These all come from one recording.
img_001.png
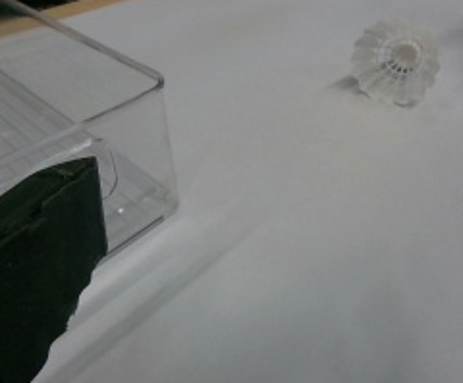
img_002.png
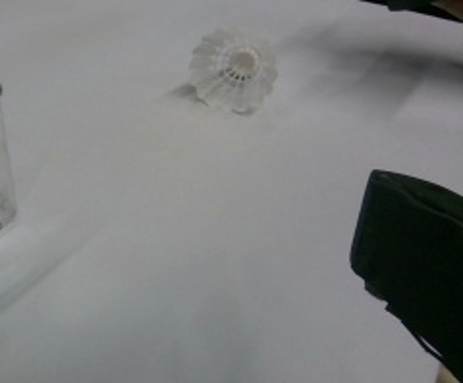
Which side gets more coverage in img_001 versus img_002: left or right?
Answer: left
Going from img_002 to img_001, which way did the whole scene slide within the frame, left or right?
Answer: right
